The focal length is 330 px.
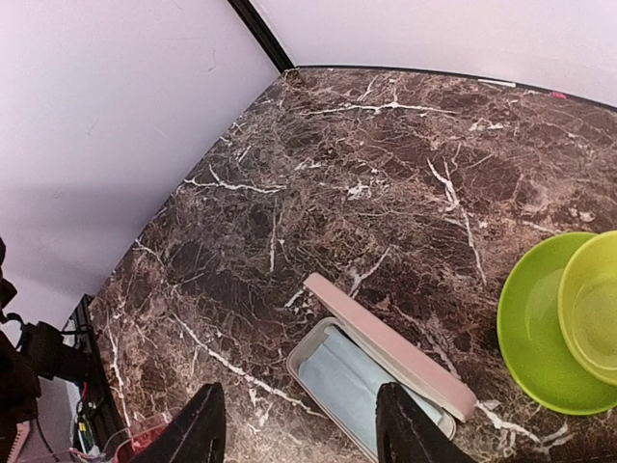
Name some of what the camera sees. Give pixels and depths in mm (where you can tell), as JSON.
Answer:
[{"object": "pink case", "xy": [386, 370]}, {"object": "green plate", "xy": [540, 328], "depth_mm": 211}]

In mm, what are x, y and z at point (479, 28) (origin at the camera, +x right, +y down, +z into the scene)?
(248, -280, 348)

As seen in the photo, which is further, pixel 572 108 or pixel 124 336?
pixel 124 336

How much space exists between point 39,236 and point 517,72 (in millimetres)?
887

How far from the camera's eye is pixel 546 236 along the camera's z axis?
0.248 m

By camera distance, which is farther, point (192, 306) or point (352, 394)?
point (192, 306)

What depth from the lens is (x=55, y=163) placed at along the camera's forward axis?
51.4 centimetres

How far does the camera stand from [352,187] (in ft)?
1.328

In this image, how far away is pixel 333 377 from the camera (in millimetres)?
282

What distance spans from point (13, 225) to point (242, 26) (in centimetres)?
66.2

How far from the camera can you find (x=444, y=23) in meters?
0.383

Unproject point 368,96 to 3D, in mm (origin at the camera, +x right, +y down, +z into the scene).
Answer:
(111, -216, 492)

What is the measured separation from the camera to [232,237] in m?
0.468

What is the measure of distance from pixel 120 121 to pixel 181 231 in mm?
273

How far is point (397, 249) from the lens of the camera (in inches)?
12.86

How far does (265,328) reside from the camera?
0.356 meters

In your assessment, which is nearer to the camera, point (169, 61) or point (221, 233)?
point (221, 233)

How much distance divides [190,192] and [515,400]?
597 millimetres
